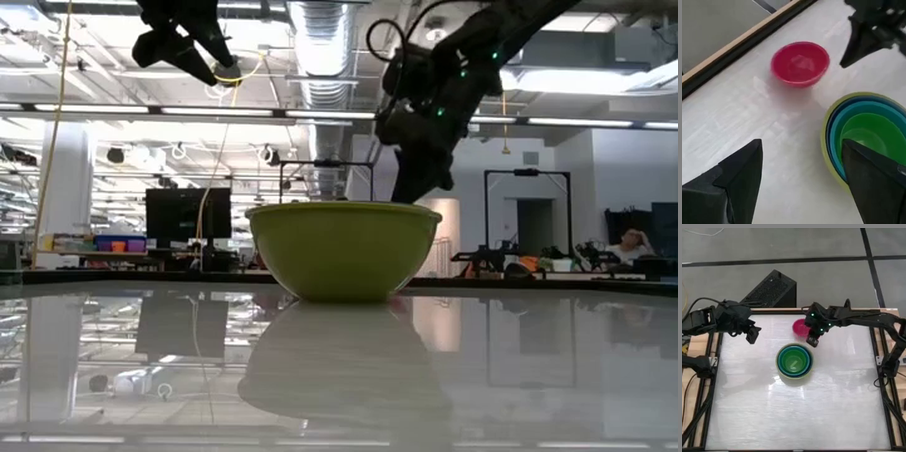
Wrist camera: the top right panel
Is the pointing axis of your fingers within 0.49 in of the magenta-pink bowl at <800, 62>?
No
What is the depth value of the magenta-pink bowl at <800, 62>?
Looks like 17.3 in.
